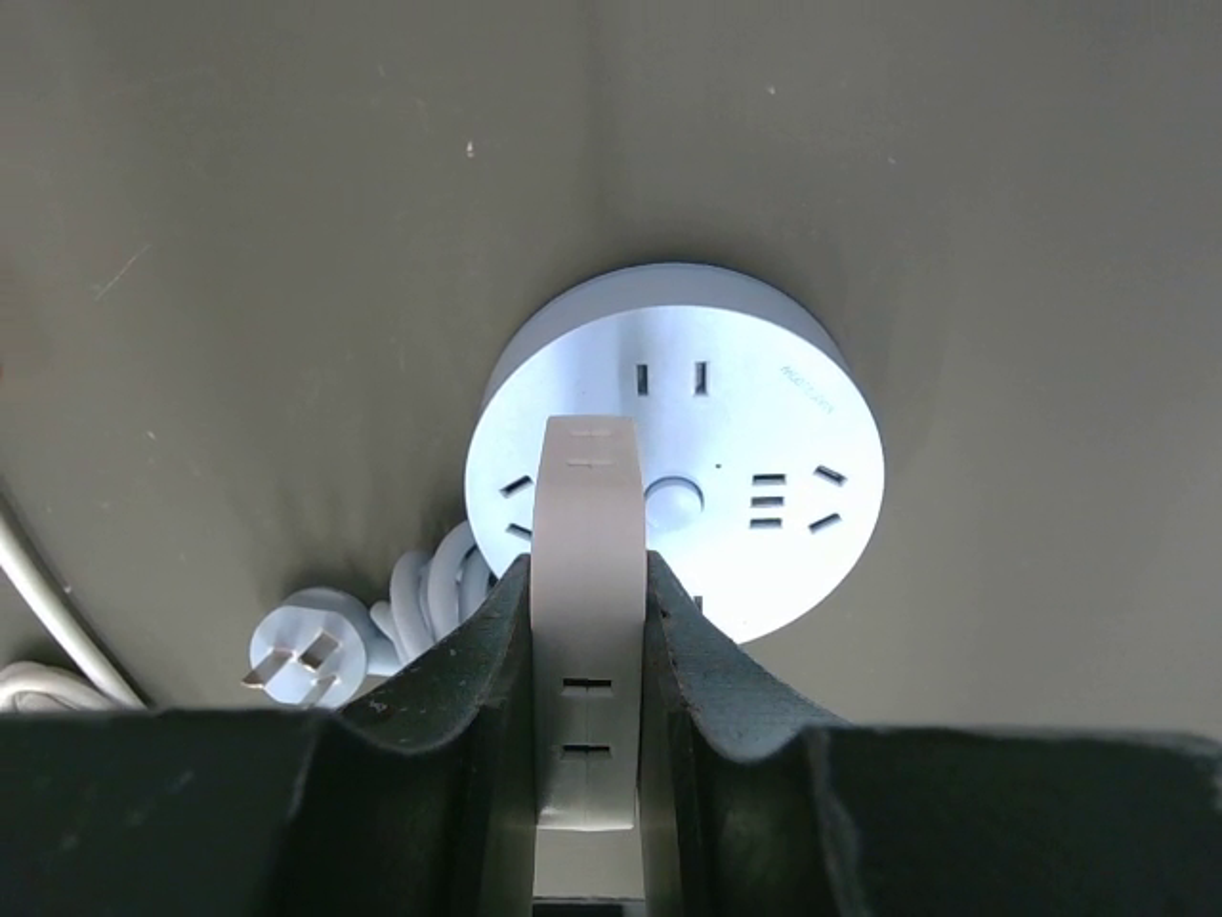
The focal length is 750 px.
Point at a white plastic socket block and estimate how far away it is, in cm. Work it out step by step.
Pixel: (757, 434)
Endpoints: (488, 388), (880, 496)
Span in pixels = sqrt((880 - 488)**2 + (496 - 388)**2) = 407 px
Actual span ~ 9.6 cm
Depth = focal length * actual span / span in pixels = 750 * 9.6 / 407 = 17.7 cm
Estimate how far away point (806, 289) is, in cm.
18.1
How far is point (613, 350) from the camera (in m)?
0.161
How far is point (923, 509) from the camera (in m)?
0.216
